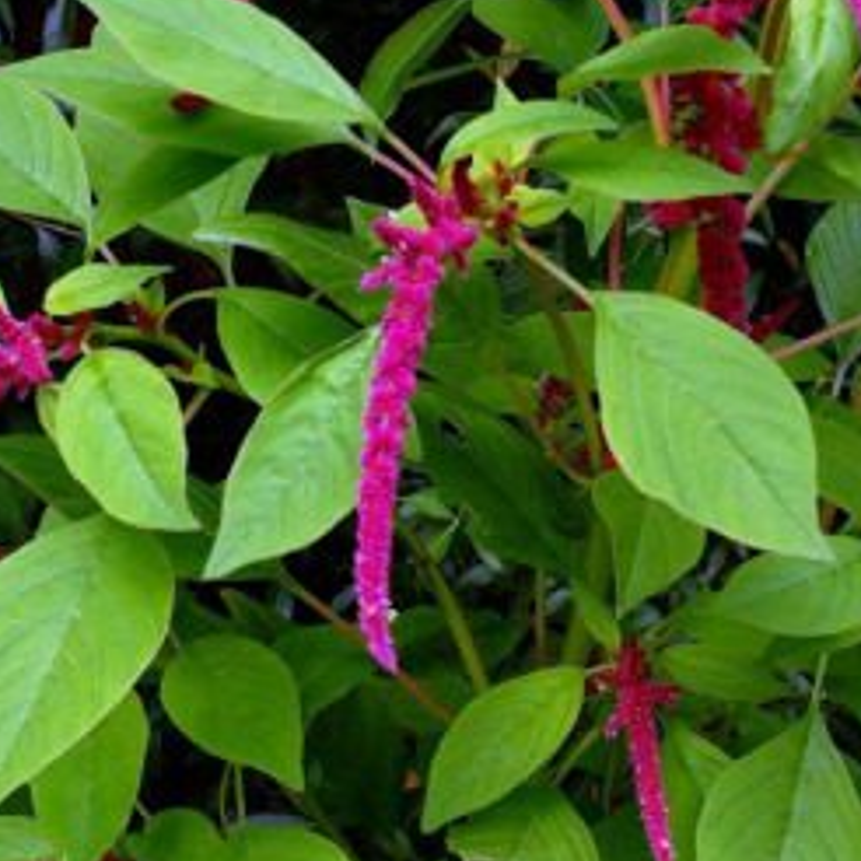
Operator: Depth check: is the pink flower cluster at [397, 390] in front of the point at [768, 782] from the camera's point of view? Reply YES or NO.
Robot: YES
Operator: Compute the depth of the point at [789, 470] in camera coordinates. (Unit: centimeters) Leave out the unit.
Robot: 82.7
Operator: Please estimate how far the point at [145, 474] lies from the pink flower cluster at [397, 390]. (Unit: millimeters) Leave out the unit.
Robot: 127
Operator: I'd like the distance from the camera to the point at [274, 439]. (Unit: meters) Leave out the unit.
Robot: 0.853
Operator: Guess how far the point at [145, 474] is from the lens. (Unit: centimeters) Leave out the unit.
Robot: 89.8
